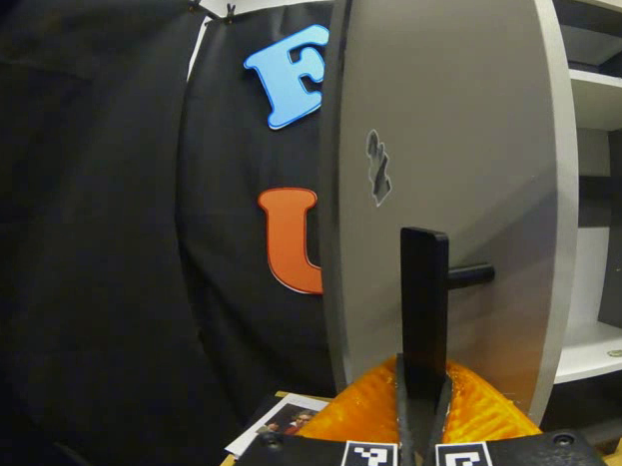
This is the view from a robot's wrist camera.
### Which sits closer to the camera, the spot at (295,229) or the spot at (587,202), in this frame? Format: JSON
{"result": "spot at (587,202)"}

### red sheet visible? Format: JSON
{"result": false}

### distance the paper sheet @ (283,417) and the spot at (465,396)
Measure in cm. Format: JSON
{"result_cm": 66.7}

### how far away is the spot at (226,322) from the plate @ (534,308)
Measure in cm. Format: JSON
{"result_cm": null}

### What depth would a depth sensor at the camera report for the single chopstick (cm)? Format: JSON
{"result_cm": null}

